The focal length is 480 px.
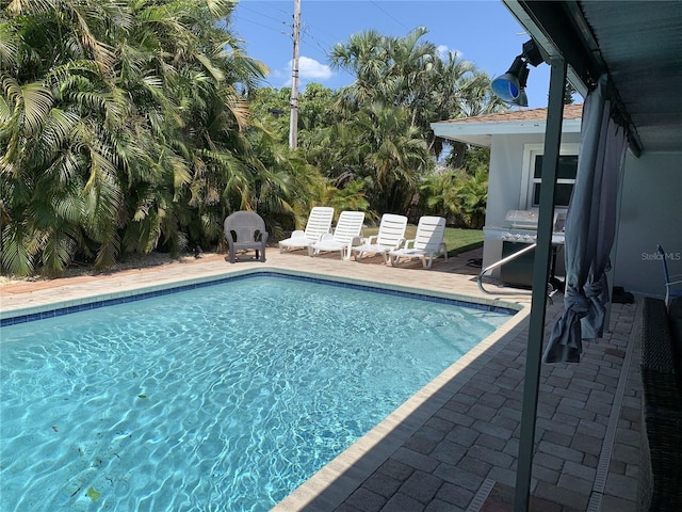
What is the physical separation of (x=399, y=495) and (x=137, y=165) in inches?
324

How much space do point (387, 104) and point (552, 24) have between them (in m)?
20.6

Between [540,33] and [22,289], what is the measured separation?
29.1ft

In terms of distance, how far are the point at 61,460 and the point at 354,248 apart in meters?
8.94

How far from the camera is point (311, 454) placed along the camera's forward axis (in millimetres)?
3938

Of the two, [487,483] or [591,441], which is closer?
[487,483]

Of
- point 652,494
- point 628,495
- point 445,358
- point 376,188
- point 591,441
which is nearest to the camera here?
point 652,494

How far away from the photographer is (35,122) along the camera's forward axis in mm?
7867

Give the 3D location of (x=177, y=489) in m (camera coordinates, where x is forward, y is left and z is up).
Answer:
(3.48, 1.19, -1.69)

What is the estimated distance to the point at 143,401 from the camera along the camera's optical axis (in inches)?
190

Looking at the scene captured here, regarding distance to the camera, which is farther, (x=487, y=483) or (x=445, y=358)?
(x=445, y=358)

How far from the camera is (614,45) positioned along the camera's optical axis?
107 inches

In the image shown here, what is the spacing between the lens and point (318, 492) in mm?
2875

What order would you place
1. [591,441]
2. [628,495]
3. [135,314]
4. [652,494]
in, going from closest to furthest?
[652,494]
[628,495]
[591,441]
[135,314]

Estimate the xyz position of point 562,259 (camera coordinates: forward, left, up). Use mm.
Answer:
(9523, -4398, -74)

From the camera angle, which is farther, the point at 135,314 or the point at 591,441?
the point at 135,314

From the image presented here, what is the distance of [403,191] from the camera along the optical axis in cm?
2095

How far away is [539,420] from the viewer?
3.86m

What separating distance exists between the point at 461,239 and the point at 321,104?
748 inches

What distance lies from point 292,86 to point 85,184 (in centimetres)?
1302

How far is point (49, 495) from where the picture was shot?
336cm

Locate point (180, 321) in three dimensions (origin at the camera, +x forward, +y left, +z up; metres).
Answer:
(7.52, 2.52, -1.03)

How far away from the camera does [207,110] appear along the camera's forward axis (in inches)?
482
